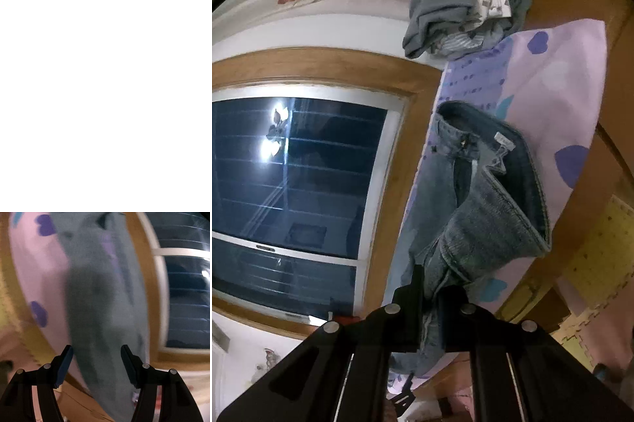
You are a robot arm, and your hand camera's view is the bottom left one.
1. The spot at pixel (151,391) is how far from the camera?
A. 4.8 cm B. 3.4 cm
A.
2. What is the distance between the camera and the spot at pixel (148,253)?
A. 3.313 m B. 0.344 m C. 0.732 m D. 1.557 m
B.
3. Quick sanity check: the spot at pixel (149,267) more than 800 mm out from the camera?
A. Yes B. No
B.
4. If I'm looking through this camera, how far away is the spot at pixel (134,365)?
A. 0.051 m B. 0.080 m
B.
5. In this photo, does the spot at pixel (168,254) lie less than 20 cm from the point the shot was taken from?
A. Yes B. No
B.
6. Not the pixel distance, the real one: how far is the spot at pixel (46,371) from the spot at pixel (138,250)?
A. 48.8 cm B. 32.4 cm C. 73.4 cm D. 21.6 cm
A.
